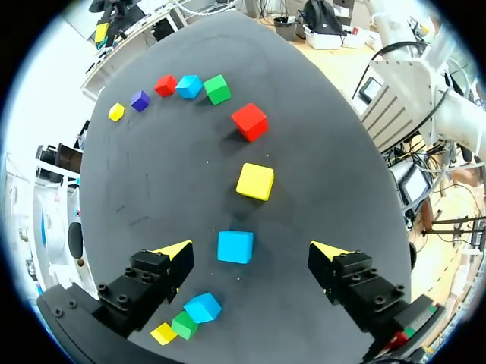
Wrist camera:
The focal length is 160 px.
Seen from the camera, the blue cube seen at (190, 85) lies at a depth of 20.2 centimeters.
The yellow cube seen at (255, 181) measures 3.2 centimeters across.
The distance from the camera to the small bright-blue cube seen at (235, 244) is 14.7 centimeters.
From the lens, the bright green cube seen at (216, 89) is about 18.8 centimeters away.
